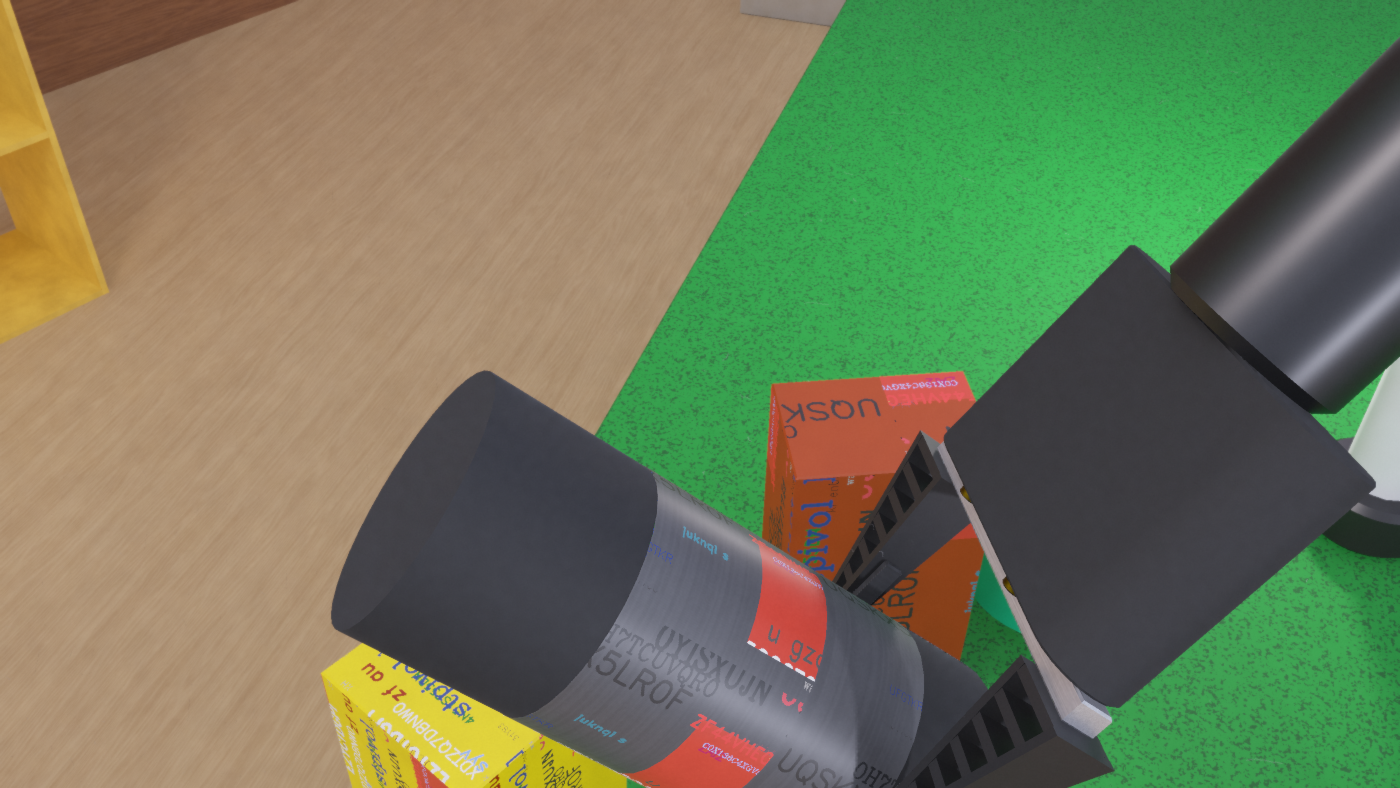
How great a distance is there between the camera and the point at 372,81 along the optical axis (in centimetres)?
275.3

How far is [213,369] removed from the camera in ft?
6.591

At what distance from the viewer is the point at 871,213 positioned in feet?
3.395

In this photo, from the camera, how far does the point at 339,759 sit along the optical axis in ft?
4.843

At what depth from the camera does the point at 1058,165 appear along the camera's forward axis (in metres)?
1.096

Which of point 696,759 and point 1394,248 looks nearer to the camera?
point 1394,248

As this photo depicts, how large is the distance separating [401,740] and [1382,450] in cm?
57.7

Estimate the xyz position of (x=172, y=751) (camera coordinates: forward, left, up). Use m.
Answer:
(1.481, 0.601, -0.407)

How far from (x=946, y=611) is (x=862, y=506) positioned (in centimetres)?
9.0

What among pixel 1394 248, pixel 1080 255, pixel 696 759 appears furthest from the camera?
pixel 1080 255

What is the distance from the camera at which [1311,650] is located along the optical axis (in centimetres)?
70.2

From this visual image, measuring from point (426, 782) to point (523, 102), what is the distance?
240.6 centimetres

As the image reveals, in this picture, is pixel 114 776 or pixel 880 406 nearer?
pixel 880 406

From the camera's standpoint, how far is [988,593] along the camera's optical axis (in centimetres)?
71.3

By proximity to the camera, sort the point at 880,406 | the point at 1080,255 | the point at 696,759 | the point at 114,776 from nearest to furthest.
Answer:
the point at 696,759
the point at 880,406
the point at 1080,255
the point at 114,776

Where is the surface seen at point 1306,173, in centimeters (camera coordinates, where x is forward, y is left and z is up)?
(24.2, -11.3, 4.1)

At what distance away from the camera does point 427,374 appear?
78.98 inches

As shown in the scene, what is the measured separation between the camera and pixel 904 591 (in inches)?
24.19

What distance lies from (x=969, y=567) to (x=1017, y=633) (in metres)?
0.121

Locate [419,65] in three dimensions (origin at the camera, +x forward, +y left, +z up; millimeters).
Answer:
(2814, 607, 711)

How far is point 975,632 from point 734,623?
476 mm

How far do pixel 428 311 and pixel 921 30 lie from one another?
1091 mm
